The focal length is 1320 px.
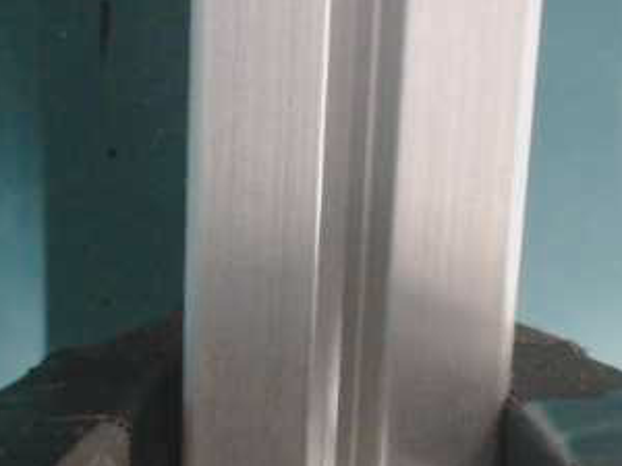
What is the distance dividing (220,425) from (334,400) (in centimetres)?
1.1

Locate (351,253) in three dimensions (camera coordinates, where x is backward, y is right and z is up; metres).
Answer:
(-0.117, 0.004, -0.002)

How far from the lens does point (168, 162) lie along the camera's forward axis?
0.169 meters

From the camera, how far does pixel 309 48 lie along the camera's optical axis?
0.113 metres

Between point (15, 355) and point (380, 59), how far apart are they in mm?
84

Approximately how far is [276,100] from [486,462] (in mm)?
37

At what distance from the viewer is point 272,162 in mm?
114

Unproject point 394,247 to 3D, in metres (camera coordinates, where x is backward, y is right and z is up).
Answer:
(-0.114, 0.007, -0.001)

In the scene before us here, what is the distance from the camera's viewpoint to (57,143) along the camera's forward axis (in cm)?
17.1

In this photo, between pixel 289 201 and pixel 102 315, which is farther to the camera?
pixel 102 315

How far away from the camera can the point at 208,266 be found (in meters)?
0.115

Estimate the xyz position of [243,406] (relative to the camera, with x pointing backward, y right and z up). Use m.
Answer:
(-0.116, -0.006, -0.015)

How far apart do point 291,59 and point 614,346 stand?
0.280ft

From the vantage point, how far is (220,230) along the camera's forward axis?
0.114 m

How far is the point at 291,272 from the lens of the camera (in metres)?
0.115

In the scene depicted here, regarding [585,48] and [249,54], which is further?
[585,48]

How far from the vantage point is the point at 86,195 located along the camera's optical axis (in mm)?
172

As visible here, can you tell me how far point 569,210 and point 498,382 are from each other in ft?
0.213

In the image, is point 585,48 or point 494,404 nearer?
point 494,404

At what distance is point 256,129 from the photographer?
11.3cm
